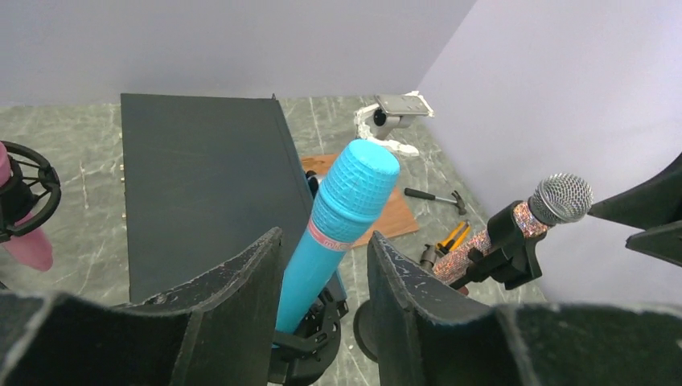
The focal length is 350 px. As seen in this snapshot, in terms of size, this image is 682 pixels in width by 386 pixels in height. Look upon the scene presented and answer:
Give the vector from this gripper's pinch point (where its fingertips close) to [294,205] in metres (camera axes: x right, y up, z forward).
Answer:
(-0.072, 0.000, 0.453)

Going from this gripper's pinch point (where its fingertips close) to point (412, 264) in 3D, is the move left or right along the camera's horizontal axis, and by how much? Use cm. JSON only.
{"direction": "right", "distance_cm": 2.7}

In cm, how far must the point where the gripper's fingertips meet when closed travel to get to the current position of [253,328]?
6.4

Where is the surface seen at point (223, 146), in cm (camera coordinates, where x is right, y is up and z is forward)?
(-20.8, 8.6, 61.8)

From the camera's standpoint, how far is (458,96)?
0.949 meters

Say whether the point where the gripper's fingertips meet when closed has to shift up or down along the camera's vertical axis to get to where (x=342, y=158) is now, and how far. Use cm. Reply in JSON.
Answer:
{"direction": "up", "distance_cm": 4.0}

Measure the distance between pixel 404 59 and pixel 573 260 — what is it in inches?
25.18

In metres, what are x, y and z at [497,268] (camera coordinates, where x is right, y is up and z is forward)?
(0.163, -0.076, 0.359)

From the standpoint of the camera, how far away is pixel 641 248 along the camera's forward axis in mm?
309

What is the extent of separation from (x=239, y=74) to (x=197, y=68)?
8.7 cm

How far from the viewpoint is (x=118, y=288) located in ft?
1.576

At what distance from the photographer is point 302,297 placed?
26.8cm

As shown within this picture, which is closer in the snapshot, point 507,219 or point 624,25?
point 507,219

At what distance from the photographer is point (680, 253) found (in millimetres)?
300

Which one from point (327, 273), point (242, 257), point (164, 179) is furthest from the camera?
point (164, 179)

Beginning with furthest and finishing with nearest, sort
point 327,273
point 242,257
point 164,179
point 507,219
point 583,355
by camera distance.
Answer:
point 164,179 → point 507,219 → point 327,273 → point 242,257 → point 583,355

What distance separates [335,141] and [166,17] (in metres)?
0.414

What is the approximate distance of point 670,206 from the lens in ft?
1.211

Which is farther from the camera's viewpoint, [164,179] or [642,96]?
[642,96]

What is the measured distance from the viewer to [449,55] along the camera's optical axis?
94.8 cm

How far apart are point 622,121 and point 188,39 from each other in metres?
0.830

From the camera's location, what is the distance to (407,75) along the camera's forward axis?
99.6cm

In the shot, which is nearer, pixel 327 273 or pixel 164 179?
pixel 327 273

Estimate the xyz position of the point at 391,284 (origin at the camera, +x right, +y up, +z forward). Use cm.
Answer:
(1.3, -2.2, 8.7)

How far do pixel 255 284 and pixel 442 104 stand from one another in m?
0.996

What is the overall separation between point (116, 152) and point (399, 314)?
671 mm

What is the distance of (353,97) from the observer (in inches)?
37.75
